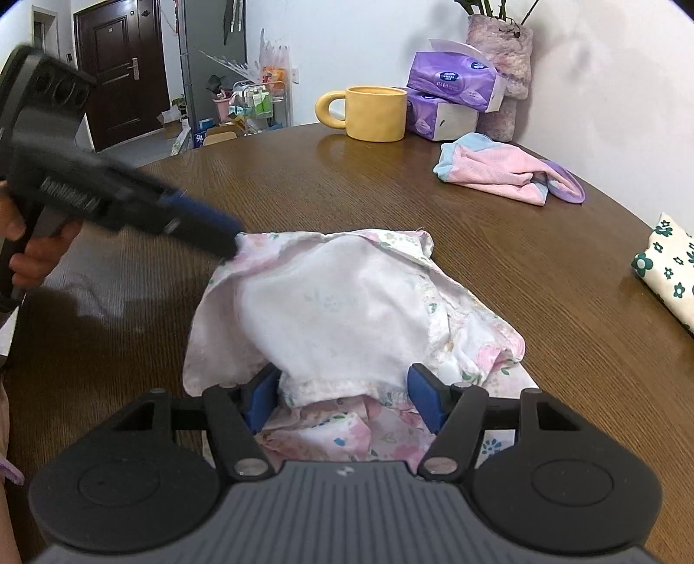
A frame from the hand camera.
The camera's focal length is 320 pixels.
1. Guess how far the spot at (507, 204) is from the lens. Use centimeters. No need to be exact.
32 centimeters.
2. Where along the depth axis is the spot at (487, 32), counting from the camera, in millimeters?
373 millimeters.
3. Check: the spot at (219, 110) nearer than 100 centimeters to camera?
No.
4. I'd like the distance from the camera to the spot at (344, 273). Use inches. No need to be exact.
6 inches.
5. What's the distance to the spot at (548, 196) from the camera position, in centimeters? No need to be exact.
35 centimeters.
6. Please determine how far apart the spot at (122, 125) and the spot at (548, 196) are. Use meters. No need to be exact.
4.61 meters.
